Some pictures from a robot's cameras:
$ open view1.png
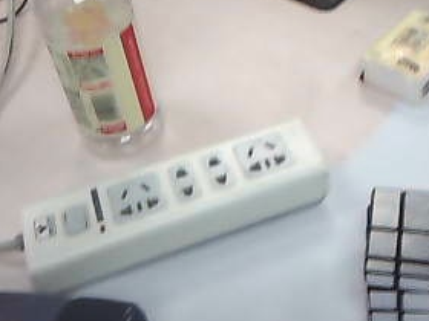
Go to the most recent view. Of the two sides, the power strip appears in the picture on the left.
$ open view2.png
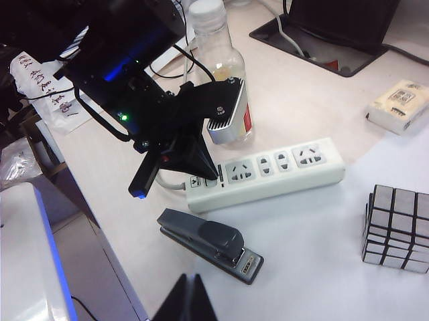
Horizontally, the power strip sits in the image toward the right.
